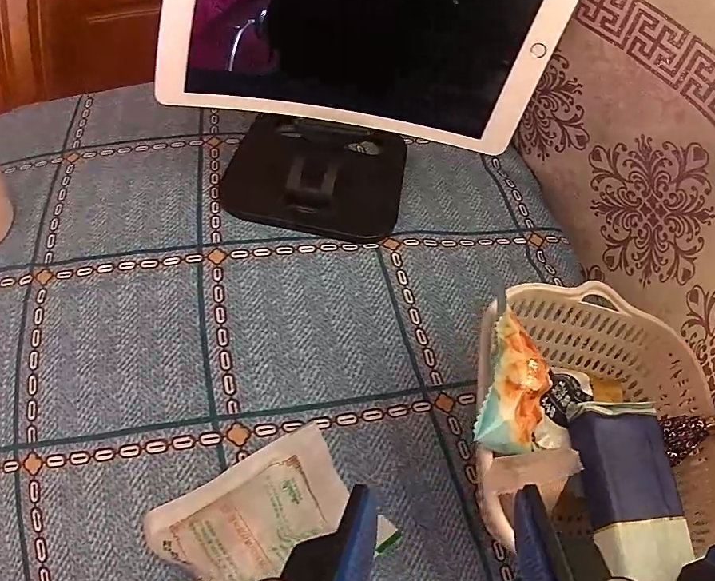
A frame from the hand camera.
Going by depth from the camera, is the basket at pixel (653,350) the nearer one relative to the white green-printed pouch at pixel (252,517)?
no
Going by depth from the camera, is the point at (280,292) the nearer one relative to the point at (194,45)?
no
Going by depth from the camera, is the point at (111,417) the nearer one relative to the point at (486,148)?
yes
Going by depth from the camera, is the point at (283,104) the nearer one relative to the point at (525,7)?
no
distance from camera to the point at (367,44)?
approximately 27.0 cm
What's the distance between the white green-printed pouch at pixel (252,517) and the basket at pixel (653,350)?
approximately 26.7 cm
